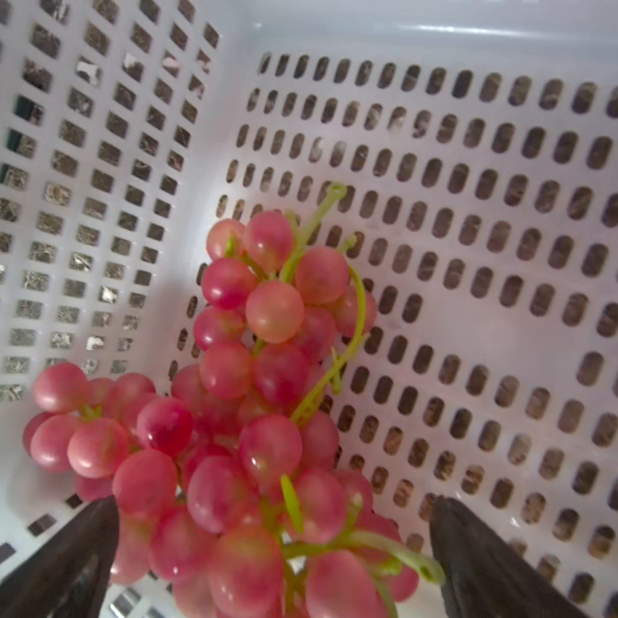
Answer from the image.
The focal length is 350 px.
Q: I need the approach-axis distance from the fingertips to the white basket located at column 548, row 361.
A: 3.6 centimetres
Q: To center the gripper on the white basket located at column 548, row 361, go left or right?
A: Right
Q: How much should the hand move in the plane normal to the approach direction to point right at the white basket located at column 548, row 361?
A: Right: 9.3 centimetres, up: 2.4 centimetres
